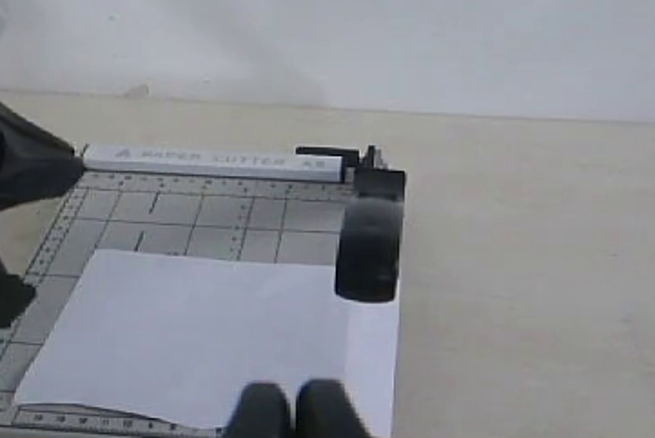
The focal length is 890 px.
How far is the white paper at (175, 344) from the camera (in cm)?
44.0
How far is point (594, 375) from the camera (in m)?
0.470
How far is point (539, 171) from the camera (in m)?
0.625
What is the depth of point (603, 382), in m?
0.466
